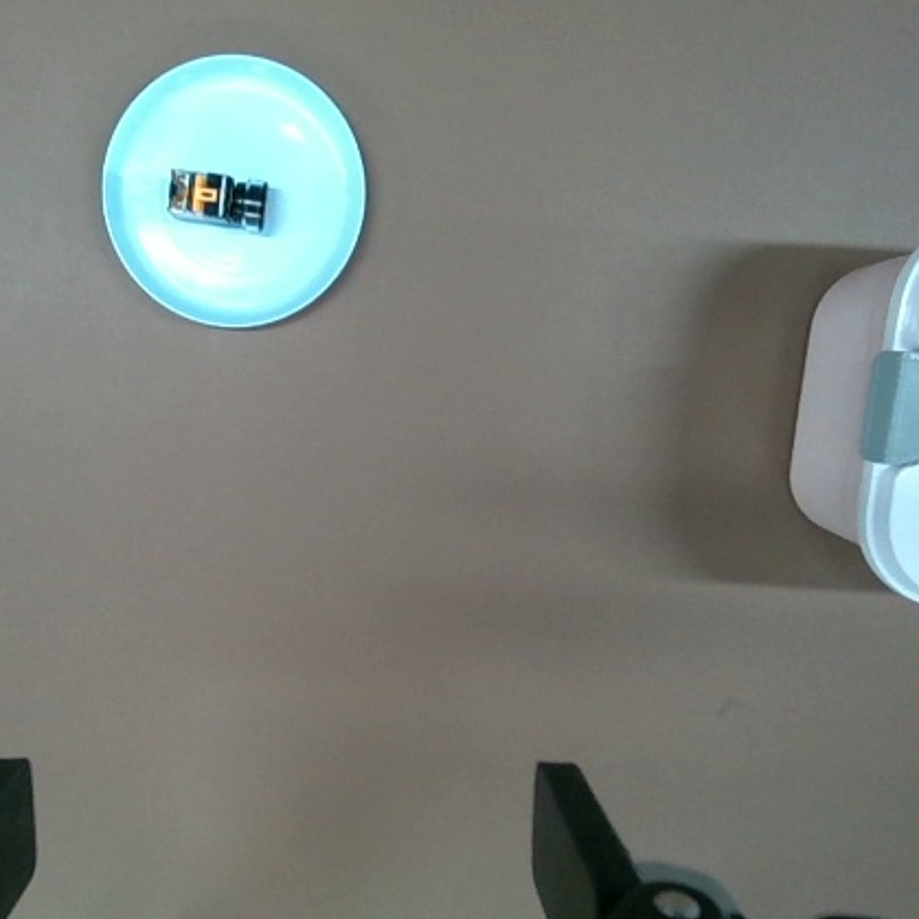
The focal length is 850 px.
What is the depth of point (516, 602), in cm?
66.5
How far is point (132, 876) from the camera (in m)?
0.70
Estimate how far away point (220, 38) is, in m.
0.60
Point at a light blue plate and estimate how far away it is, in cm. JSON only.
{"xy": [246, 117], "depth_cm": 59.8}
